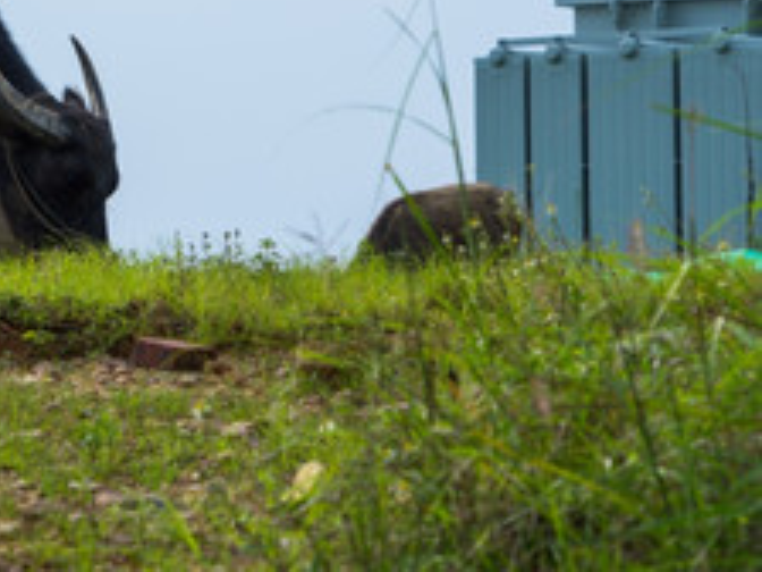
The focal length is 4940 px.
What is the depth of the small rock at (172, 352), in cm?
1515.2
